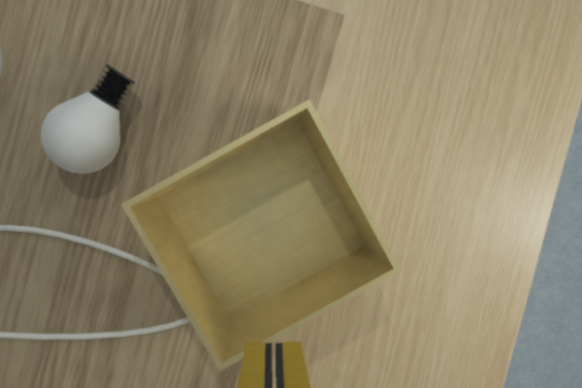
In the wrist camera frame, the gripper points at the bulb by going up.
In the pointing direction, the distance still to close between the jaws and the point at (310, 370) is 219 mm.
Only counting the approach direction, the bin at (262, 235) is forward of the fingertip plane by 246 mm.
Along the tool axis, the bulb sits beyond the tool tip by 218 mm.
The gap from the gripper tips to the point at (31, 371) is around 355 mm.
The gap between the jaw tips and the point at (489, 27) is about 372 mm.
